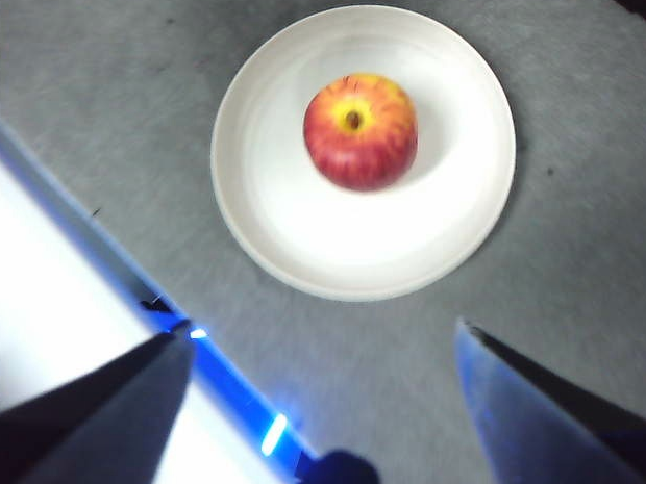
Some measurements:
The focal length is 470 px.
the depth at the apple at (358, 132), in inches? 10.6 in or so.
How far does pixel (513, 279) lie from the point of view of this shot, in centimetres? It's 31.4 cm away.
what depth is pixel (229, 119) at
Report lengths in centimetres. It's 32.9 cm away.
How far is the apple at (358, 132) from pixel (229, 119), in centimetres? Straight line: 10.7 cm.
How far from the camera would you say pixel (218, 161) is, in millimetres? It's about 326 mm away.
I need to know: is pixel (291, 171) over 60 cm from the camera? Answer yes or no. No.
